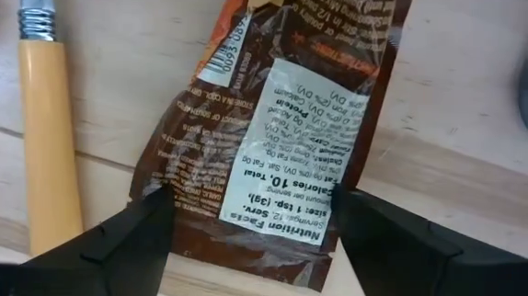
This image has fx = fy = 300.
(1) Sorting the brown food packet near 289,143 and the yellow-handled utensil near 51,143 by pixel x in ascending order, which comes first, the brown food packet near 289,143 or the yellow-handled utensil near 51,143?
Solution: the yellow-handled utensil
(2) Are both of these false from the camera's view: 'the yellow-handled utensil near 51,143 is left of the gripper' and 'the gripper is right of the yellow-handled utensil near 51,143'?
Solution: no
